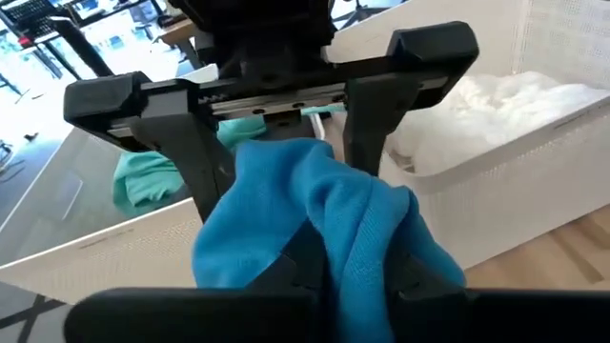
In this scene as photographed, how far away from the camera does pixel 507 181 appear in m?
0.254

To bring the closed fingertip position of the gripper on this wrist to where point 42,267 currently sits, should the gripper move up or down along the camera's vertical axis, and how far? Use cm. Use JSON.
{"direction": "down", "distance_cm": 7.1}

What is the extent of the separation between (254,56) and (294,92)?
0.025 m

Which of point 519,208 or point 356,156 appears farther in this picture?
point 519,208

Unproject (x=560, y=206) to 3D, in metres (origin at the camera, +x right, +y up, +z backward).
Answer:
(0.270, -0.034, -0.326)

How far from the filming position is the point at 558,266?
0.343 metres

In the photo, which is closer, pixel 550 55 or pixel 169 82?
pixel 169 82

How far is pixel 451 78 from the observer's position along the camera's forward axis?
148 millimetres

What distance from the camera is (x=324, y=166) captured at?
10.5 centimetres

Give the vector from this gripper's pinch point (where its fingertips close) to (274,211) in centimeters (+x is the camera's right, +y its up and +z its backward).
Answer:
(-2.2, 0.6, 0.0)

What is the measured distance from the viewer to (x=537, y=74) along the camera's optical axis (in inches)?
16.56

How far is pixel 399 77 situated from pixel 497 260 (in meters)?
0.335

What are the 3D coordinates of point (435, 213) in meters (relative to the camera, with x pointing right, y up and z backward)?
(0.108, -0.033, -0.260)

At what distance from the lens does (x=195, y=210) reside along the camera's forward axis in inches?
11.03

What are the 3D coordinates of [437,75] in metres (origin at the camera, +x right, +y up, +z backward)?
(0.059, 0.045, -0.141)

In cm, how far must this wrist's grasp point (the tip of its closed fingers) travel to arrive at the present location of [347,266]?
3.7

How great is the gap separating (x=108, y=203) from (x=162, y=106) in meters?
0.436

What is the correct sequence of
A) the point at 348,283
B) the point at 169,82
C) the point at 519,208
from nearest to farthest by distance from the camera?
the point at 348,283 → the point at 169,82 → the point at 519,208

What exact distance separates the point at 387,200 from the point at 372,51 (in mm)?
510

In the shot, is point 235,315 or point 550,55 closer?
point 235,315

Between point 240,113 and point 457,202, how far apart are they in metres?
0.194

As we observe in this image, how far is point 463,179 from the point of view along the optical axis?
0.233 metres

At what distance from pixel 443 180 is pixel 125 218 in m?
0.493

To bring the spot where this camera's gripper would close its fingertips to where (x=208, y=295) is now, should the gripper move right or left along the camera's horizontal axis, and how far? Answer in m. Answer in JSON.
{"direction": "left", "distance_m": 0.022}

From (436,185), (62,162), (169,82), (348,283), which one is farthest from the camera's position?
(62,162)

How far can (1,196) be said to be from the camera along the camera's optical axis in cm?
274.5

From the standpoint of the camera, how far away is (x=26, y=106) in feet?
11.658
